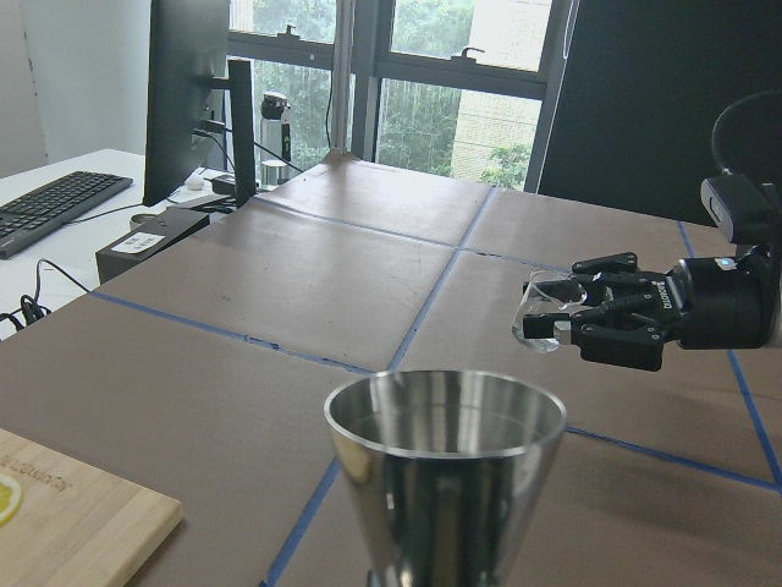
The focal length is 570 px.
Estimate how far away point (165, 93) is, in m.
0.847
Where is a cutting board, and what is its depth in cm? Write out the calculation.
Position in the image: (86, 526)
Endpoints: (20, 507), (180, 507)
Size in pixels = 180 - 20 = 160 px
Physical size: about 11.2 cm
Distance = focal length * physical size / size in pixels = 570 * 11.2 / 160 = 39.9 cm
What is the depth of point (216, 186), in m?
1.328
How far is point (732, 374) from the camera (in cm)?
70.4
